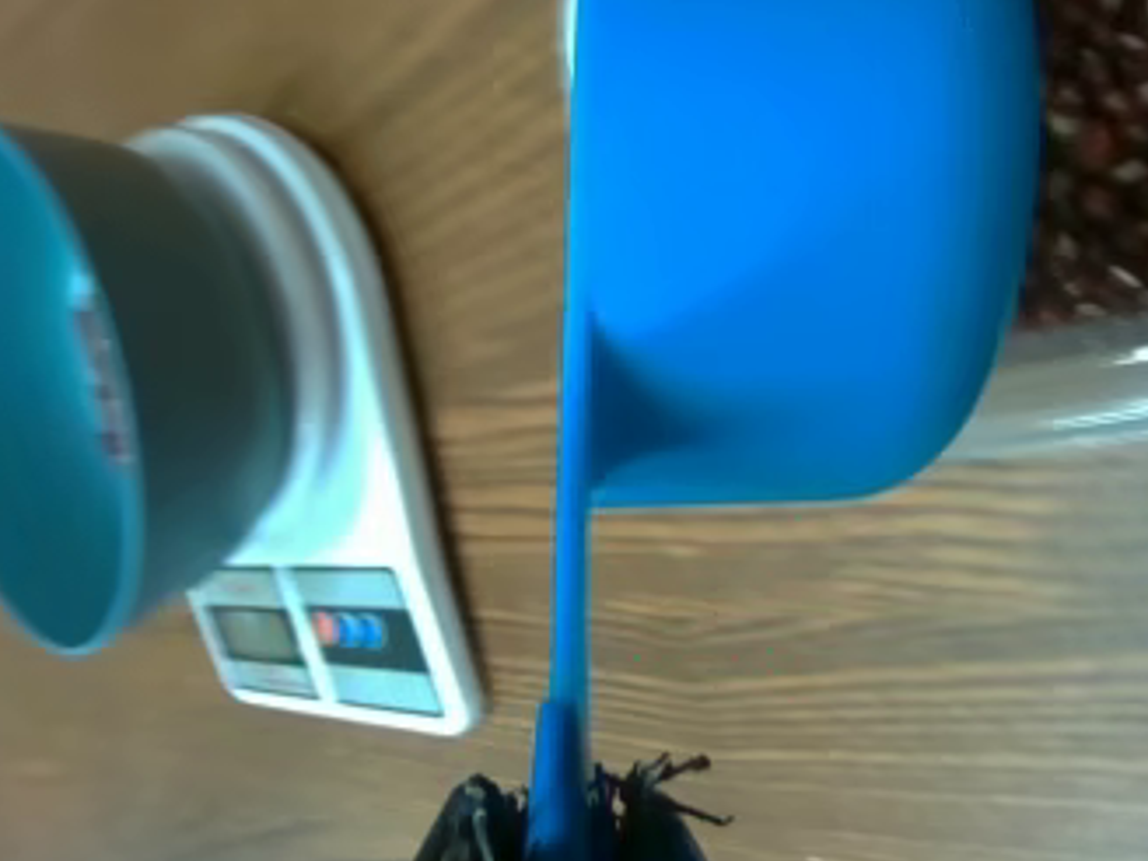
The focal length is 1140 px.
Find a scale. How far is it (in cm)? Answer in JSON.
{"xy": [330, 617], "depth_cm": 40.5}
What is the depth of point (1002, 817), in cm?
26.7
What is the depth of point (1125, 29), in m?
0.18
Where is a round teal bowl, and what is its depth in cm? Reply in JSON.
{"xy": [40, 386], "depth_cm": 42.4}
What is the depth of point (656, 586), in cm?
32.5
